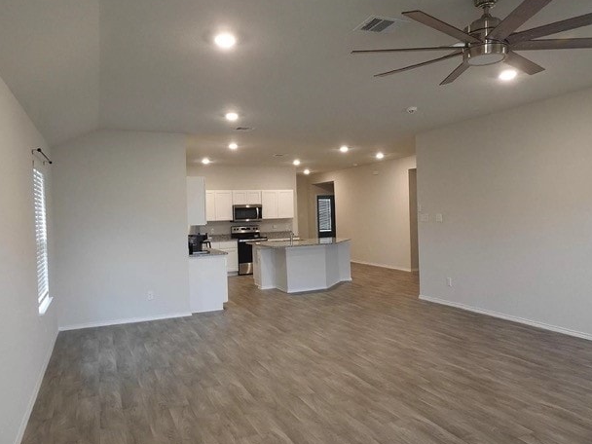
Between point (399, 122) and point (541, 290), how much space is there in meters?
2.73

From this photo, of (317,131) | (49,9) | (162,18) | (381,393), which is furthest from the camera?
(317,131)

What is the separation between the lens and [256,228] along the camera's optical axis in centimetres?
1052

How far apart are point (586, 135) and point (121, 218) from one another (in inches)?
220

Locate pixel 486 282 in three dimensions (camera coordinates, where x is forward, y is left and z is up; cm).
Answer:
(560, -253, -81)

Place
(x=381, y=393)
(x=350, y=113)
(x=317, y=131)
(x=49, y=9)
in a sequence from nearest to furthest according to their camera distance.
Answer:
1. (x=49, y=9)
2. (x=381, y=393)
3. (x=350, y=113)
4. (x=317, y=131)

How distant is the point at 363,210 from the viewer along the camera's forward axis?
36.8 ft

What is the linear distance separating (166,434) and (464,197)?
4798mm

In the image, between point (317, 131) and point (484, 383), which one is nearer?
point (484, 383)

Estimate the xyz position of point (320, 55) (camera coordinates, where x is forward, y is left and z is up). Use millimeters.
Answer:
(3247, -192, 1285)

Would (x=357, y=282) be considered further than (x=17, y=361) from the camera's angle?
Yes

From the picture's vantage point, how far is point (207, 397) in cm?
331

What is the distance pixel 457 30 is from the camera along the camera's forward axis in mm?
2121

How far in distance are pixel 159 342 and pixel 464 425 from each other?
3360mm

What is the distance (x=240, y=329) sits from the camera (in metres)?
5.24

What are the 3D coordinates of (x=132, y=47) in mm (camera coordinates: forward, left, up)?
(2963, 1157, 1239)

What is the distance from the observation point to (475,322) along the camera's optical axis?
17.3 feet

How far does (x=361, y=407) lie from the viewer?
121 inches

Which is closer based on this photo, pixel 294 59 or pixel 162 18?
pixel 162 18

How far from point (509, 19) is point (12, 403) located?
3551 mm

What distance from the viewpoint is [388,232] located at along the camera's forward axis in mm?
10271

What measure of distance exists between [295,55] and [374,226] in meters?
7.97

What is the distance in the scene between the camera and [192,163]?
9.46m
